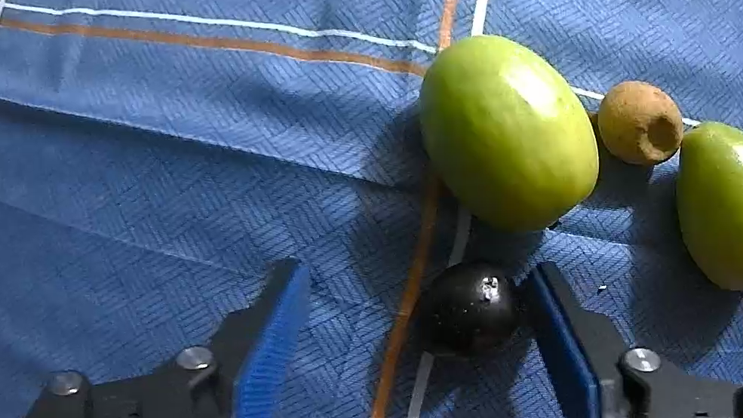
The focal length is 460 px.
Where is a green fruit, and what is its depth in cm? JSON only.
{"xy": [508, 136], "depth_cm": 9.6}
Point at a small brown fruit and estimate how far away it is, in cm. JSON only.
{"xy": [638, 116], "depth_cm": 11.3}
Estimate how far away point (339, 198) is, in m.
0.12
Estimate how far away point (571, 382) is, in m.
0.08
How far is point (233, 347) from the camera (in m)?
0.08
